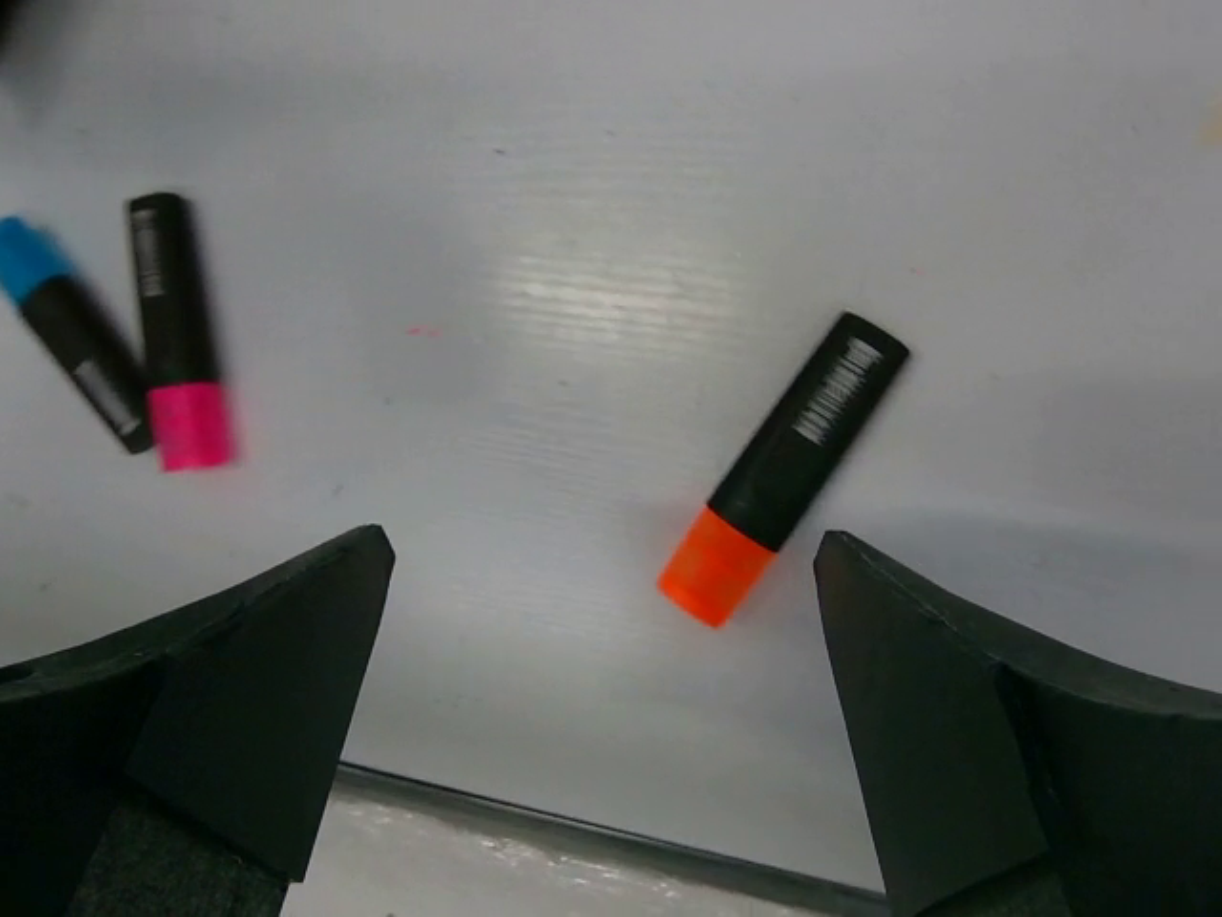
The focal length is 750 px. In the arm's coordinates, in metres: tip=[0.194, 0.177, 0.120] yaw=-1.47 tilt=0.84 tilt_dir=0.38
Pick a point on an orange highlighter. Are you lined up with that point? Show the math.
Orange highlighter: at (785, 469)
Going straight down, the gripper lands at: (706, 490)
Gap right in the image ≈ 0.026 m
Gap up in the image ≈ 0.008 m
Image right, in the arm's axes = (cos(yaw), sin(yaw)) = (cos(-1.47), sin(-1.47)) = (0.101, -0.995)
Image up, in the arm's axes = (-sin(yaw), cos(yaw)) = (0.995, 0.101)
Move = gap right × image right + gap up × image up = 0.026 × (0.101, -0.995) + 0.008 × (0.995, 0.101) = (0.011, -0.025) m
Target = tip + move = (0.194, 0.177) + (0.011, -0.025) = (0.205, 0.152) m
Distance to move = √(0.011² + (-0.025)²) = 0.027 m
Lined up (within 0.02 m)? 0.027 ≥ 0.02, so no
